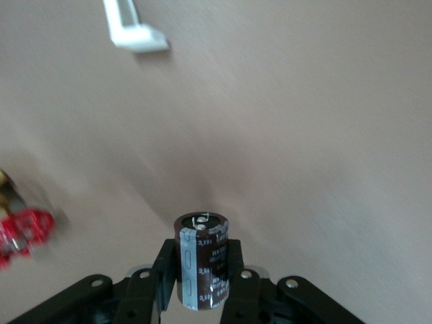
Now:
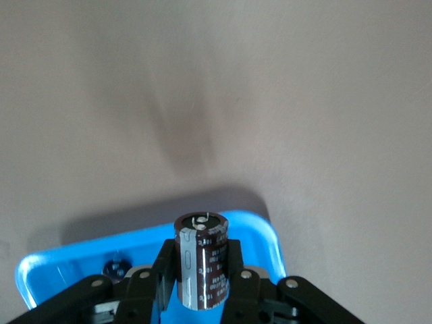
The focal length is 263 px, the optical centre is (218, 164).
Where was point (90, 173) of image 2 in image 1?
out of view
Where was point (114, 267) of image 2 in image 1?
out of view
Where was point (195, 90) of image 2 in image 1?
out of view
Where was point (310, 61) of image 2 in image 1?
out of view
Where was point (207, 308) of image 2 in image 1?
moved
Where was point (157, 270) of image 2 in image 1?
on the gripper
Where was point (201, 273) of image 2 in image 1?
moved
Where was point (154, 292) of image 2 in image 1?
on the gripper
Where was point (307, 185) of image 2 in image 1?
out of view
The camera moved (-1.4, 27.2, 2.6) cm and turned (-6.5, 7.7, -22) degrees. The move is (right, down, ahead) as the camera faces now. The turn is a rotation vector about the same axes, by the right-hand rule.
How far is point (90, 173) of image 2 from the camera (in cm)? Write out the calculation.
Match in image 1: out of view, so can't triangulate
Depth by eye ≈ 25.2 cm
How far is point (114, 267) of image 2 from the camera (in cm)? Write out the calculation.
Match in image 1: out of view, so can't triangulate
Depth by eye ≈ 26.3 cm
